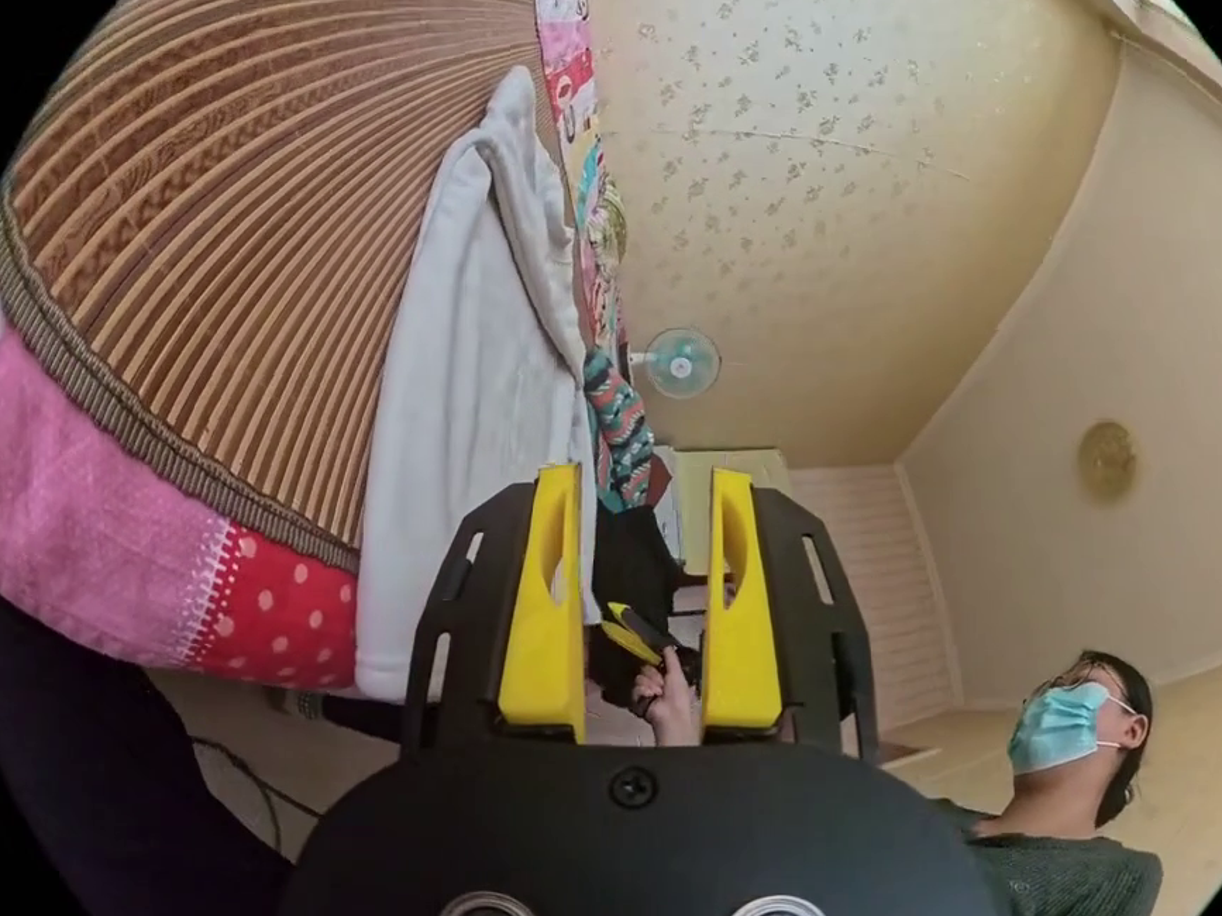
The wall fan less wide than 80 centimeters?
Answer: yes
What distance is the shirt from the camera at?
Answer: 32 centimeters
